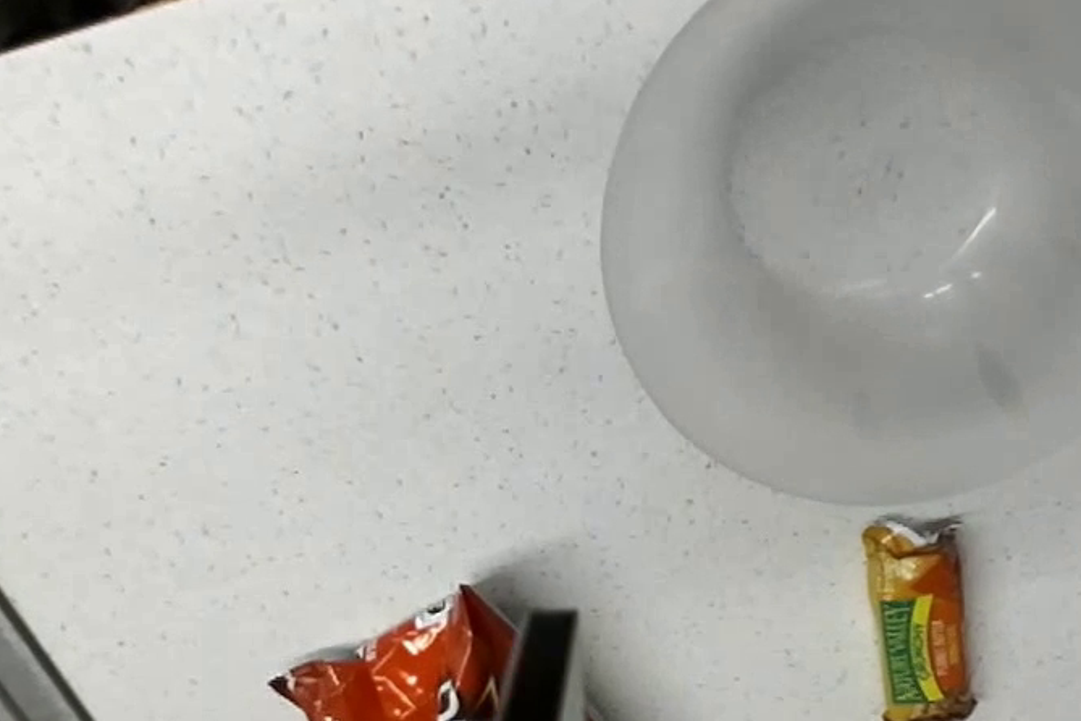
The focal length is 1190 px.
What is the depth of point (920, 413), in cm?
45.6
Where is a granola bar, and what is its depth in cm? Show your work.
Pixel: (921, 629)
Endpoints: (877, 626), (965, 615)
Span in the image = √((965 − 877)² + (626 − 615)²) = 89 px
True span ≈ 4.1 cm
Depth = focal length × true span ÷ span in the image = 1190 × 4.1 ÷ 89 = 54.8 cm
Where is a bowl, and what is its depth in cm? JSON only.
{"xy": [908, 417], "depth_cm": 45.6}
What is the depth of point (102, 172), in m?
0.45
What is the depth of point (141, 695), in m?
0.58
